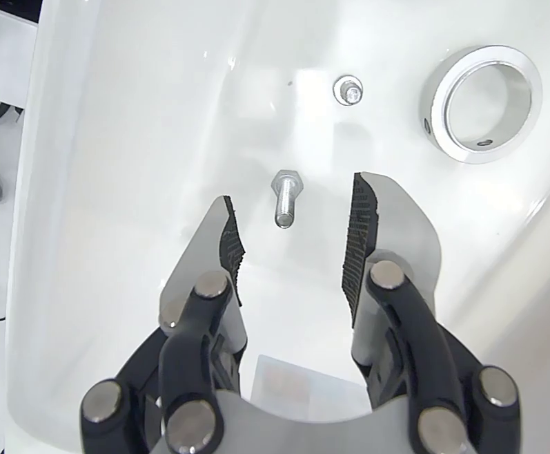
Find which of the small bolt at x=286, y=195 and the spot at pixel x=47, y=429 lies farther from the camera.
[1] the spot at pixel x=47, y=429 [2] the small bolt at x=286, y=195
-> 2
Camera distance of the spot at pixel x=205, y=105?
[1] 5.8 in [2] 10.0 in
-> 1
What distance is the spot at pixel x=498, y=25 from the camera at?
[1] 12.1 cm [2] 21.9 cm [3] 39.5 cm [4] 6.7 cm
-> 1
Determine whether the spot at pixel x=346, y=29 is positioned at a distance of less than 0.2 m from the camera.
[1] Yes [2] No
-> 1
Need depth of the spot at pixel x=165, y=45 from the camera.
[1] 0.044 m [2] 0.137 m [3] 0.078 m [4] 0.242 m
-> 2
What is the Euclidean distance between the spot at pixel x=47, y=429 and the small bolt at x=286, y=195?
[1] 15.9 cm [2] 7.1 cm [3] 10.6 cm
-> 3
